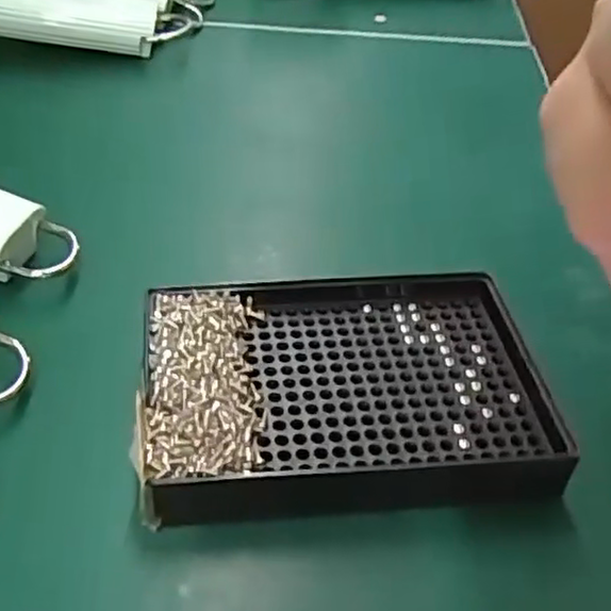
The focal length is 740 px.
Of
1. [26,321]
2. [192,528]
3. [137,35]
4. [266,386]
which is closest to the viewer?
[192,528]

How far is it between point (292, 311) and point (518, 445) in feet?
0.317

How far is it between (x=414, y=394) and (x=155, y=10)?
0.333m

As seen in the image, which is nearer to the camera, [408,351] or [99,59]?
[408,351]

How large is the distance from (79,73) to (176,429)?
306 mm

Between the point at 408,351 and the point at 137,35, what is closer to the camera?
the point at 408,351

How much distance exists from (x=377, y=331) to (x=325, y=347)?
0.075 ft

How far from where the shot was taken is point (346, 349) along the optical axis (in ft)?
0.920

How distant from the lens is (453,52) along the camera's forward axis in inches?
19.96

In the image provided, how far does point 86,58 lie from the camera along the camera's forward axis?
459 mm

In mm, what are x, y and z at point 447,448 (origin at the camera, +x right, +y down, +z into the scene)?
(47, 48, 252)

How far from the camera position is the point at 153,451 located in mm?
230

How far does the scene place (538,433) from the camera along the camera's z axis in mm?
259

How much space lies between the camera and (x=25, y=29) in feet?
1.467

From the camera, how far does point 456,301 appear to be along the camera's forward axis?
0.998ft

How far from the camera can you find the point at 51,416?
27.1cm

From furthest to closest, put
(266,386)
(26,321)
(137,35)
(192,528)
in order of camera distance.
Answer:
(137,35)
(26,321)
(266,386)
(192,528)

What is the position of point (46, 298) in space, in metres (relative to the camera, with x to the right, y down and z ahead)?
(-0.111, -0.003, 0.308)

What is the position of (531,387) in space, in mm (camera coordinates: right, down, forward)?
(80, 30, 273)

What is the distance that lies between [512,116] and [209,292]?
273 mm

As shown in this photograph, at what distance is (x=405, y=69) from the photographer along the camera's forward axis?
0.496 meters

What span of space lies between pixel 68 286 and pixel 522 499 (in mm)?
199
